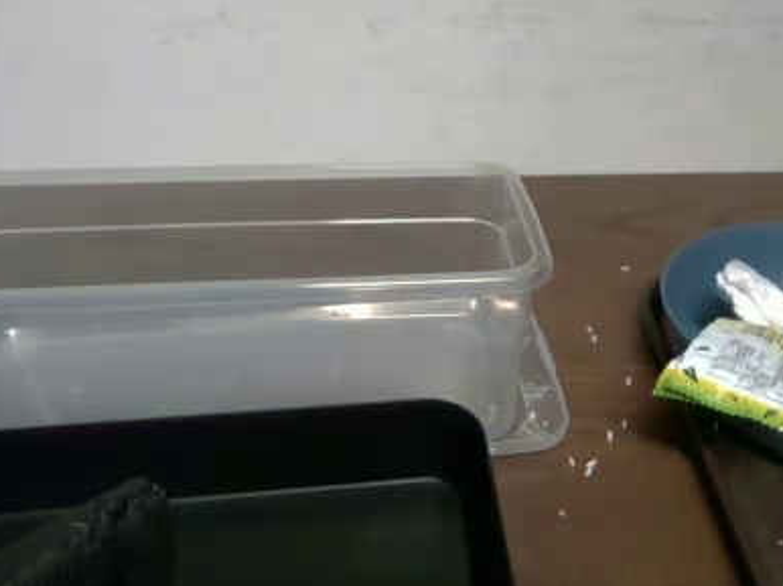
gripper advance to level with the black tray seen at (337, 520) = 13.8 cm
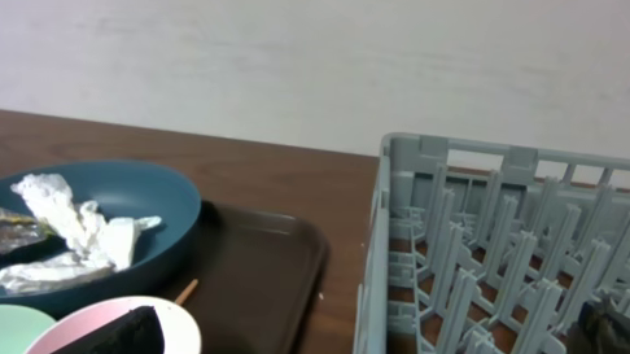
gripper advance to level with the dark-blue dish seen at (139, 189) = 31.0 cm
